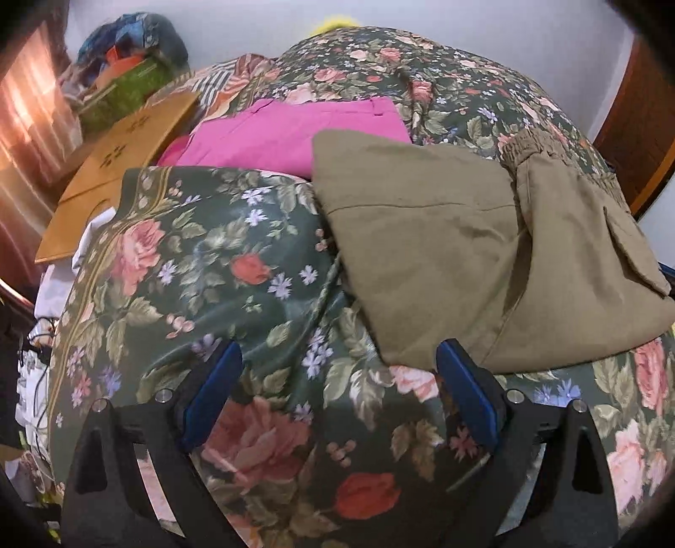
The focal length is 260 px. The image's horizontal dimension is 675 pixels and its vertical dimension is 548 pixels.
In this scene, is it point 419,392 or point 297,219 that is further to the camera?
point 297,219

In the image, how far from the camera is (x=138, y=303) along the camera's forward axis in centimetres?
12.6

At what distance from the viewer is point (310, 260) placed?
165mm

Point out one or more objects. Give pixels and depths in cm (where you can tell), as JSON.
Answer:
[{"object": "folded pink garment", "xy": [287, 131], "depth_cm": 23.5}, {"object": "floral bedspread", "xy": [220, 270], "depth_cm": 14.4}, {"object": "wooden board", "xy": [114, 169]}]

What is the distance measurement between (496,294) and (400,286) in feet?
0.172

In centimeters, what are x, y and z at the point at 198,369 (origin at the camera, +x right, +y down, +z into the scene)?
(-5.1, 3.5, 8.0)

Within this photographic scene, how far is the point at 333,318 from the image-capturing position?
14.9 cm

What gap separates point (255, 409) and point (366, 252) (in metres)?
0.105

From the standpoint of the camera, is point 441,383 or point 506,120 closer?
point 441,383

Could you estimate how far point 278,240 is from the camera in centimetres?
16.1

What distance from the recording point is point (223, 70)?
0.613m

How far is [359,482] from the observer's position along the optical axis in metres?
0.087

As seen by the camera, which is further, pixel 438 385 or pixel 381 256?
pixel 381 256

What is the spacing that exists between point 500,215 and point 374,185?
7.8 centimetres

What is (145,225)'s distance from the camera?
14.6 centimetres

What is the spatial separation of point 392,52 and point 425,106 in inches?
11.53

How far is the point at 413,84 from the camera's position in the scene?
0.884 feet

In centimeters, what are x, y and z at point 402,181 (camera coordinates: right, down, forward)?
(3.8, -5.4, 14.5)
